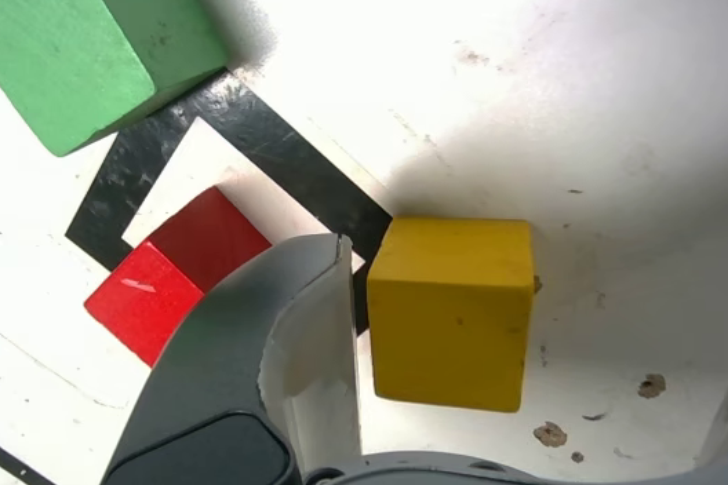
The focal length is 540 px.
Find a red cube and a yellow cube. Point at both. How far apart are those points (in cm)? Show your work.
Red cube: at (173, 290), depth ≈ 15.2 cm
Yellow cube: at (450, 313), depth ≈ 13.3 cm
Difference in the image plane ≈ 7.5 cm
Depth difference = 15.2 − 13.3 = 1.9 cm
Straight-line distance = √(difference in the image plane² + depth difference²) = √(7.5² + 1.9²) = 7.7 cm
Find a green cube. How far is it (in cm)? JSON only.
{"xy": [76, 39], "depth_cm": 12.0}
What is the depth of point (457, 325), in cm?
13.4
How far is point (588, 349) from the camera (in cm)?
17.5
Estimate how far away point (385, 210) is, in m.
0.17
